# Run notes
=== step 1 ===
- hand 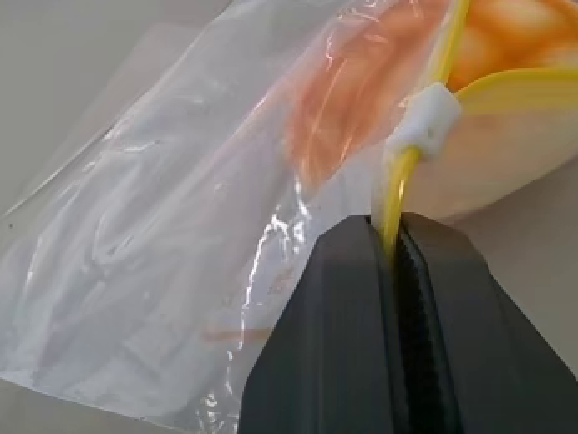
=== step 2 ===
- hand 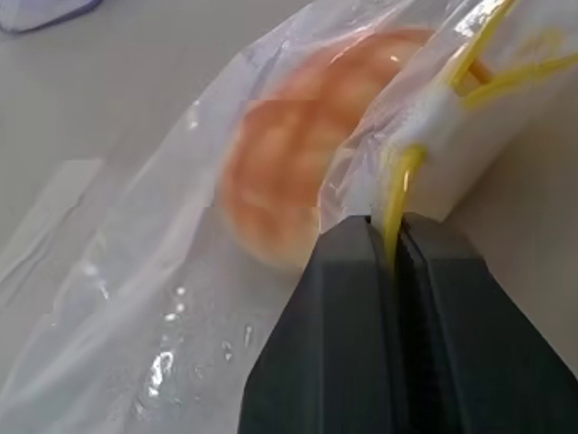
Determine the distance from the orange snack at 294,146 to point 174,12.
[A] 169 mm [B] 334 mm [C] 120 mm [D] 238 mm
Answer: D
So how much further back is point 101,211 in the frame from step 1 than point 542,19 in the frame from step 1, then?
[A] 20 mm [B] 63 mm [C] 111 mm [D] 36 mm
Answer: B
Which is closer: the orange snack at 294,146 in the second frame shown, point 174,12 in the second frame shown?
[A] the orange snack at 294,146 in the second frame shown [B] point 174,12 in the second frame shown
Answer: A
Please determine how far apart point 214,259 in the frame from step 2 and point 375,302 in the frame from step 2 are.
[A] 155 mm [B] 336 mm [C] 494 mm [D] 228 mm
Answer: A
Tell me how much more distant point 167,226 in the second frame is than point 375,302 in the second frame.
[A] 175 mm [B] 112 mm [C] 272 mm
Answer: A
